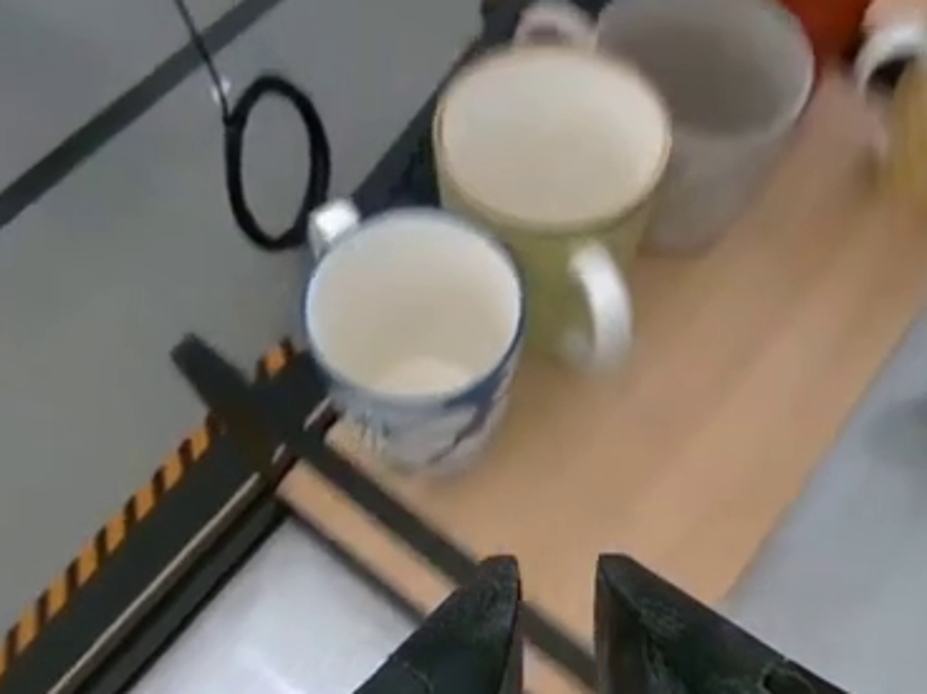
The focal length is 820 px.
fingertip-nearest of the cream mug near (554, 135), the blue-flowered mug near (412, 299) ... the blue-flowered mug
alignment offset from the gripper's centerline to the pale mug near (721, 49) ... right 0.102 m / up 0.106 m
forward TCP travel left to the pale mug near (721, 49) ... 0.336 m
